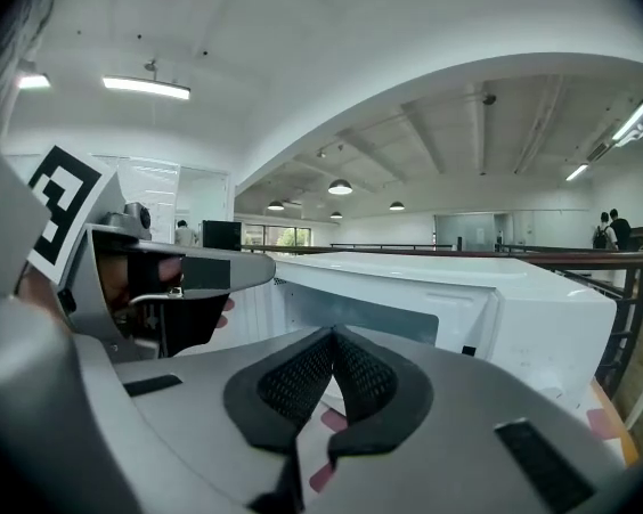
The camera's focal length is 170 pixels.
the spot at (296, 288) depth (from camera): 0.399 m.
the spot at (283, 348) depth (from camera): 0.082 m.
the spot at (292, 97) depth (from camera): 1.680 m.
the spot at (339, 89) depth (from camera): 1.181 m.
